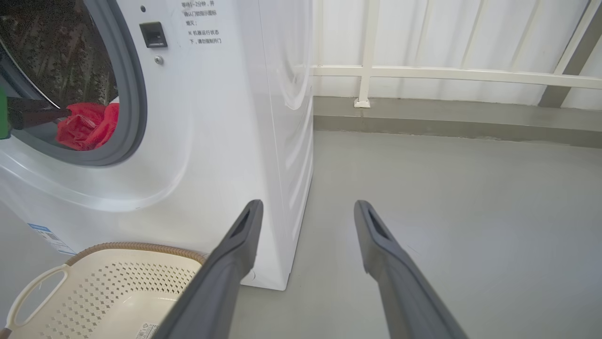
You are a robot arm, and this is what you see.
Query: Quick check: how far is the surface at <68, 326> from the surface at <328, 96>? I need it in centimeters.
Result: 106.3 cm
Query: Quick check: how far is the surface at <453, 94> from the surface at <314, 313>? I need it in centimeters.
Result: 107.7 cm
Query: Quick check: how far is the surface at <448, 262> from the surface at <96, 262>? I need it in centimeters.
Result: 69.8 cm
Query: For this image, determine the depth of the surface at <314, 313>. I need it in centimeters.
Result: 42.1 cm
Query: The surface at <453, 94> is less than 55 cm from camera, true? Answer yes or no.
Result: No
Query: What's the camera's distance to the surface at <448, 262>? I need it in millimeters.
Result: 483 mm
